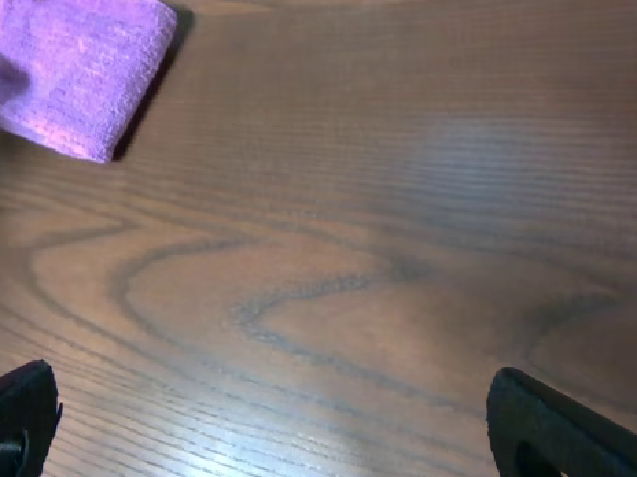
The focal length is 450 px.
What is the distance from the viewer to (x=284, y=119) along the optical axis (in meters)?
0.295

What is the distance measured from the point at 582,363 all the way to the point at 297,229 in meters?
0.155

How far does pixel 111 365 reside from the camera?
0.267m

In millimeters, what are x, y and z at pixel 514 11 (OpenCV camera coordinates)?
(117, -137, 280)

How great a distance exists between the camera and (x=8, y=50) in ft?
1.072

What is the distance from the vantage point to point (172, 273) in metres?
0.278

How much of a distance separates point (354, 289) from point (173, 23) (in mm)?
243

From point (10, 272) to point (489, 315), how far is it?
326 millimetres

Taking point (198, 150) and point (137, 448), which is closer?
point (137, 448)

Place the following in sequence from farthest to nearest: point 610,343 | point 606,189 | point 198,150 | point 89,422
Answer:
point 198,150 > point 89,422 > point 606,189 > point 610,343

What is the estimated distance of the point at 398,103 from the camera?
0.915 ft

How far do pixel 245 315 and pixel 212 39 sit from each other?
0.715ft

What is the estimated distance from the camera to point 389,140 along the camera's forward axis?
27.2 cm

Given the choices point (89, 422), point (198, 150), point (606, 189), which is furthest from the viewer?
point (198, 150)

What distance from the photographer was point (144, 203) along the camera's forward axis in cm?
30.1

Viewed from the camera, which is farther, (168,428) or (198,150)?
(198,150)

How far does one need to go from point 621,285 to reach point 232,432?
20.4 cm

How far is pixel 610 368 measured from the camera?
0.212 metres

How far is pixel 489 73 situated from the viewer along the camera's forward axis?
27.1 centimetres

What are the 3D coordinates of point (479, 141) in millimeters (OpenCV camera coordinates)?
(89, -54, 259)

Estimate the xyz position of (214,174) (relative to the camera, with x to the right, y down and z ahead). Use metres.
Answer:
(-0.070, -0.043, 0.295)

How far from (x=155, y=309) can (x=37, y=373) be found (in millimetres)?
196

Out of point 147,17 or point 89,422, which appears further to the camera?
point 147,17
